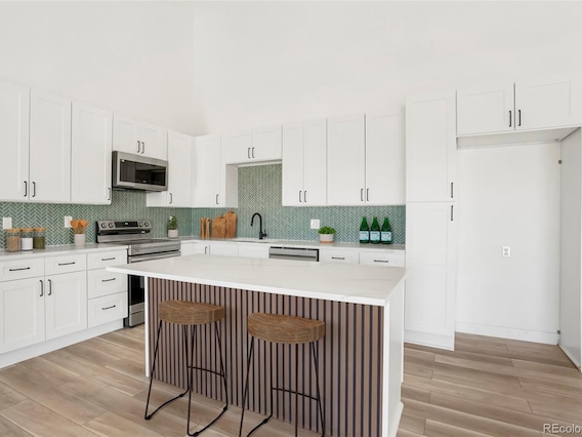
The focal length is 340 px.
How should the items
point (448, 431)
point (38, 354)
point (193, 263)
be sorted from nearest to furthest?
point (448, 431) → point (193, 263) → point (38, 354)

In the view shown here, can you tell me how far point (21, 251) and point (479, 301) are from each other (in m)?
4.58

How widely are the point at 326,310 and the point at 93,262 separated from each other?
105 inches

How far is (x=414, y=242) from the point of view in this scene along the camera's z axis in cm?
343

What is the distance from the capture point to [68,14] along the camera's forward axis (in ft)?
11.6

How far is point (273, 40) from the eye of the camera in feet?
13.9

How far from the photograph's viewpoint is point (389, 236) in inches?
158

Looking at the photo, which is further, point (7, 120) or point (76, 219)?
point (76, 219)

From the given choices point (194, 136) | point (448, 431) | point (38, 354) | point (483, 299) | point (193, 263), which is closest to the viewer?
point (448, 431)

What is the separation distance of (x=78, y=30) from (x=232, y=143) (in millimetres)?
2094

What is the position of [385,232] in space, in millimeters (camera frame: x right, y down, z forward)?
(1105, 161, 4014)

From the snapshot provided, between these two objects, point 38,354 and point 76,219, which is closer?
point 38,354

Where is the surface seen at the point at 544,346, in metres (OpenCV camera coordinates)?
(2.47, 1.24, 3.39)

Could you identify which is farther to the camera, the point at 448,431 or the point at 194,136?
the point at 194,136

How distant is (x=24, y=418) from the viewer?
208 centimetres

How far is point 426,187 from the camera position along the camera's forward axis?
3.38m

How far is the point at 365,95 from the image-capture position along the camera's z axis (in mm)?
4104

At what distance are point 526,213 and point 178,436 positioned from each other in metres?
3.67

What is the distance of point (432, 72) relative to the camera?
3717mm

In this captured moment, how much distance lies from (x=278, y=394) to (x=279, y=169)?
3.21 metres

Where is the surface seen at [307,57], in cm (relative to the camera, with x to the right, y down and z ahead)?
(21, -197, 420)

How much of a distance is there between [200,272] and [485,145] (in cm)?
316

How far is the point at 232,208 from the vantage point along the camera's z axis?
5.17m
